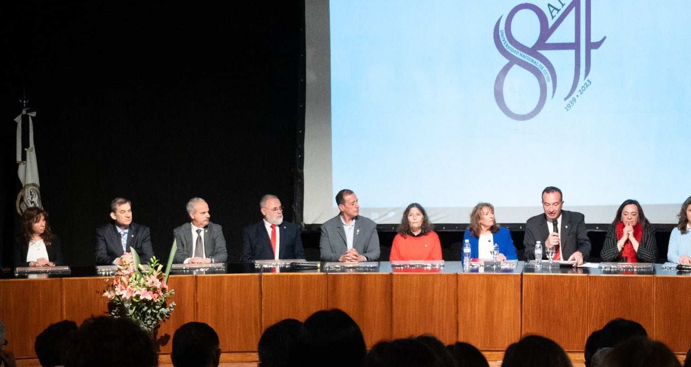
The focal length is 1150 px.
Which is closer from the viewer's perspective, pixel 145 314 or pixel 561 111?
pixel 145 314

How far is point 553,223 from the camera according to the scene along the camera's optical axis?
8.32 meters

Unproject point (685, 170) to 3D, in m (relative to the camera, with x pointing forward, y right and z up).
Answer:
(8.72, 2.62, 0.10)

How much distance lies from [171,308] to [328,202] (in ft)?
8.15

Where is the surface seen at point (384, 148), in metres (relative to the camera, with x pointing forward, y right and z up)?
(9.21, 0.31, 0.28)

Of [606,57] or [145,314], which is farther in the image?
[606,57]

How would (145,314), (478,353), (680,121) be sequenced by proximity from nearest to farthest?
(478,353)
(145,314)
(680,121)

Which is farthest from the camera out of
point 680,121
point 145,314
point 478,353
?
point 680,121

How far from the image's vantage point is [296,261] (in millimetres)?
7897

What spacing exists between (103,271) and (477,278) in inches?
94.4

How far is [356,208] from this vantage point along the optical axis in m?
8.33

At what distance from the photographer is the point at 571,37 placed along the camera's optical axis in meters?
8.81

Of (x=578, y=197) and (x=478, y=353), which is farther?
(x=578, y=197)

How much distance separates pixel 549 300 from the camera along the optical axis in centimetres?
743

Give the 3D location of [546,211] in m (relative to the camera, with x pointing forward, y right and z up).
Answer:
(8.23, 1.45, -0.20)

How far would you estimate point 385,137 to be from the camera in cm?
921

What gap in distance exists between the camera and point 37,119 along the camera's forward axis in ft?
32.6

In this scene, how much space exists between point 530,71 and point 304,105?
72.1 inches

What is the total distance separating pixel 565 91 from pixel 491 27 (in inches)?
30.0

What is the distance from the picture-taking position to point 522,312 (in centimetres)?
746

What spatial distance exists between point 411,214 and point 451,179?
1002 millimetres

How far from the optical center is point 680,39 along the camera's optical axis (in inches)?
340

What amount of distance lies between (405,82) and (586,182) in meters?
1.63
